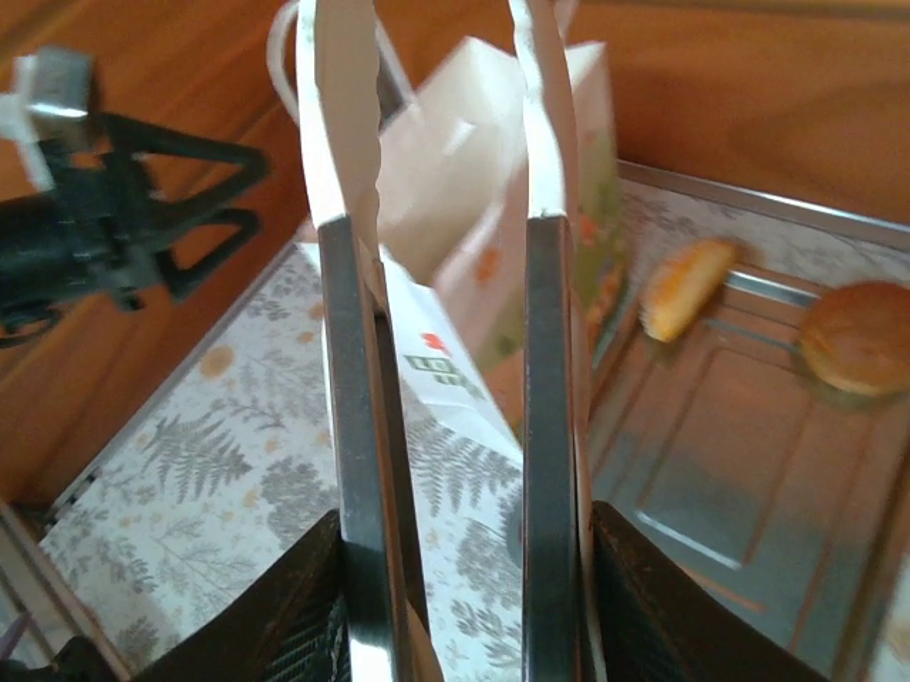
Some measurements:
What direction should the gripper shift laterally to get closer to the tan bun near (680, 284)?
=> Right.
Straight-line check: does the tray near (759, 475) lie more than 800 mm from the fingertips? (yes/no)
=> No.
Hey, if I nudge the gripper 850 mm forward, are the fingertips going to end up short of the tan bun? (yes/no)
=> No.
